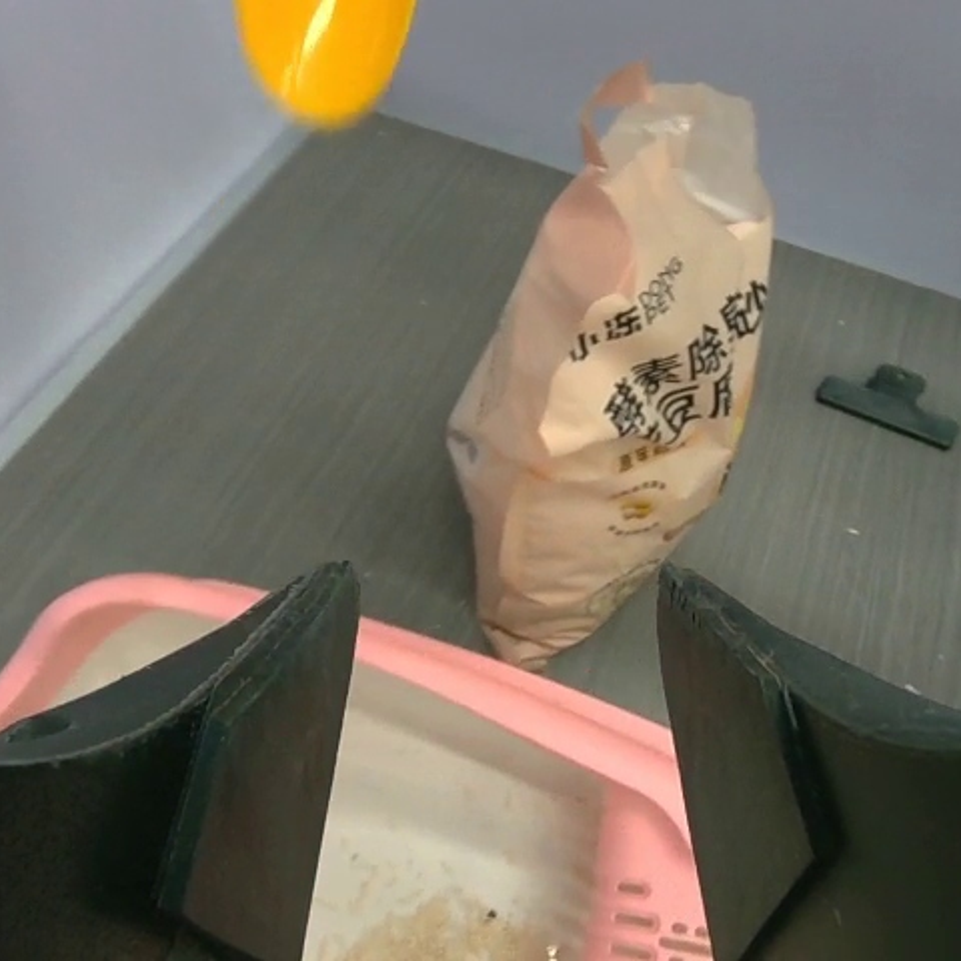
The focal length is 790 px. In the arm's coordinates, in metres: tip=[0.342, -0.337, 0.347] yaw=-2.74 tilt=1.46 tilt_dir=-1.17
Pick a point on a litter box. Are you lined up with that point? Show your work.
Litter box: pixel (505, 825)
Spot straight below the gripper: (506, 848)
Offset right in the picture ≈ -0.001 m
Offset up in the picture ≈ 0.011 m
Picture right, in the arm's axes = (cos(yaw), sin(yaw)) = (cos(-2.74), sin(-2.74)) = (-0.920, -0.391)
Picture up, in the arm's axes = (-sin(yaw), cos(yaw)) = (0.391, -0.920)
Move = offset right × picture right + offset up × picture up = -0.001 × (-0.920, -0.391) + 0.011 × (0.391, -0.920) = (0.005, -0.010) m
Goal = tip + move = (0.342, -0.337) + (0.005, -0.010) = (0.347, -0.347) m
Distance to move = √(0.005² + (-0.010)²) = 0.011 m
Lined up (within 0.02 m)? 0.011 < 0.02, so yes
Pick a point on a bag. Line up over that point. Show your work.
Bag: pixel (597, 415)
Spot straight below the gripper: (506, 848)
Offset right in the picture ≈ 0.036 m
Offset up in the picture ≈ 0.130 m
Picture right, in the arm's axes = (cos(yaw), sin(yaw)) = (cos(-2.74), sin(-2.74)) = (-0.920, -0.391)
Picture up, in the arm's axes = (-sin(yaw), cos(yaw)) = (0.391, -0.920)
Move = offset right × picture right + offset up × picture up = 0.036 × (-0.920, -0.391) + 0.130 × (0.391, -0.920) = (0.018, -0.134) m
Goal = tip + move = (0.342, -0.337) + (0.018, -0.134) = (0.360, -0.471) m
Distance to move = √(0.018² + (-0.134)²) = 0.135 m
Already lined up (within 0.02 m)? 0.135 ≥ 0.02, so no
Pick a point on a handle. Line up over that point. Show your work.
Handle: pixel (625, 89)
Spot straight below the gripper: (506, 848)
Offset right in the picture ≈ 0.049 m
Offset up in the picture ≈ 0.251 m
Picture right, in the arm's axes = (cos(yaw), sin(yaw)) = (cos(-2.74), sin(-2.74)) = (-0.920, -0.391)
Picture up, in the arm's axes = (-sin(yaw), cos(yaw)) = (0.391, -0.920)
Move = offset right × picture right + offset up × picture up = 0.049 × (-0.920, -0.391) + 0.251 × (0.391, -0.920) = (0.053, -0.250) m
Goal = tip + move = (0.342, -0.337) + (0.053, -0.250) = (0.395, -0.587) m
Distance to move = √(0.053² + (-0.250)²) = 0.256 m
Already lined up (within 0.02 m)? 0.256 ≥ 0.02, so no
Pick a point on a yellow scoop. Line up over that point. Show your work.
Yellow scoop: pixel (323, 55)
Spot straight below the gripper: (506, 848)
Offset right in the picture ≈ -0.065 m
Offset up in the picture ≈ 0.210 m
Picture right, in the arm's axes = (cos(yaw), sin(yaw)) = (cos(-2.74), sin(-2.74)) = (-0.920, -0.391)
Picture up, in the arm's axes = (-sin(yaw), cos(yaw)) = (0.391, -0.920)
Move = offset right × picture right + offset up × picture up = -0.065 × (-0.920, -0.391) + 0.210 × (0.391, -0.920) = (0.142, -0.168) m
Goal = tip + move = (0.342, -0.337) + (0.142, -0.168) = (0.484, -0.505) m
Distance to move = √(0.142² + (-0.168)²) = 0.220 m
Already lined up (within 0.02 m)? 0.220 ≥ 0.02, so no
